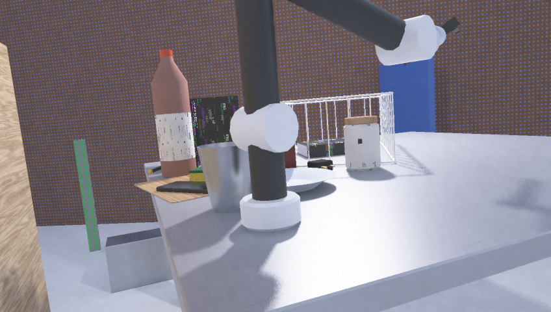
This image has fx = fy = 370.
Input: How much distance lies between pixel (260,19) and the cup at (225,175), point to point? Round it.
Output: 22 centimeters
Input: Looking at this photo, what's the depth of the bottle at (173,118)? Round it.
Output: 89 centimeters
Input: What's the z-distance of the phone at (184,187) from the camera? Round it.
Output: 72 centimeters
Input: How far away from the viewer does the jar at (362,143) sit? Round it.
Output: 78 centimeters
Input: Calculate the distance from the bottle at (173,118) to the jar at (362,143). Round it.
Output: 45 centimeters
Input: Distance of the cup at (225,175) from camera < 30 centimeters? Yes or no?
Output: No
